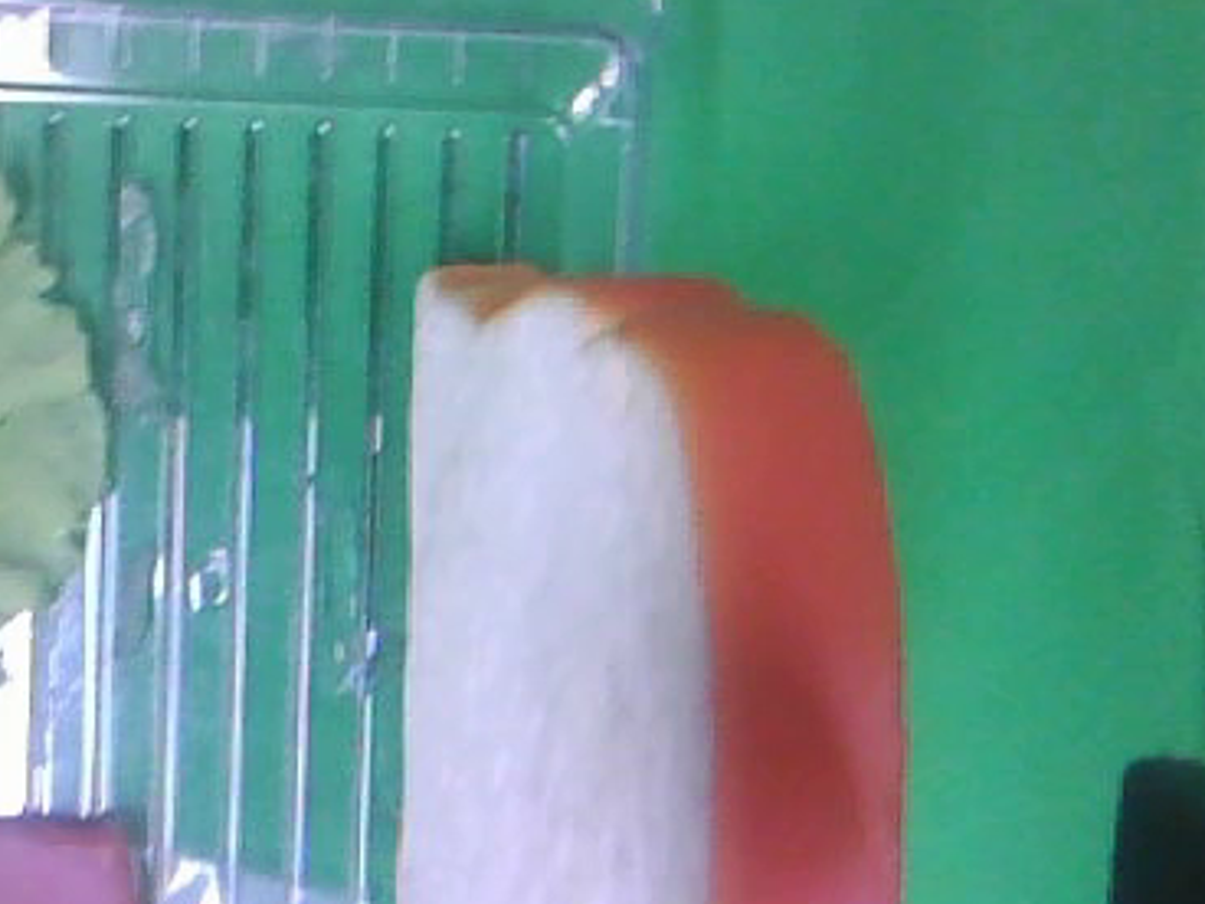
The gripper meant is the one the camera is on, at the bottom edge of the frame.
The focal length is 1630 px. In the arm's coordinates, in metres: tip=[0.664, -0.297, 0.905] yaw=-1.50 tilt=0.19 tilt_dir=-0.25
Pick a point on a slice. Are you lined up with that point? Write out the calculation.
Slice: at (649, 836)
Going straight down, the gripper lands at: (421, 499)
Gap right in the picture ≈ 0.018 m
Gap up in the picture ≈ -0.010 m
Picture right, in the arm's axes = (cos(yaw), sin(yaw)) = (cos(-1.50), sin(-1.50)) = (0.071, -0.997)
Picture up, in the arm's axes = (-sin(yaw), cos(yaw)) = (0.997, 0.071)
Move = gap right × picture right + gap up × picture up = 0.018 × (0.071, -0.997) + (-0.010) × (0.997, 0.071) = (-0.009, -0.019) m
New position = tip + move = (0.664, -0.297) + (-0.009, -0.019) = (0.655, -0.316) m
Length of the move = √((-0.009)² + (-0.019)²) = 0.021 m
Lined up (within 0.02 m)? 0.021 ≥ 0.02, so no
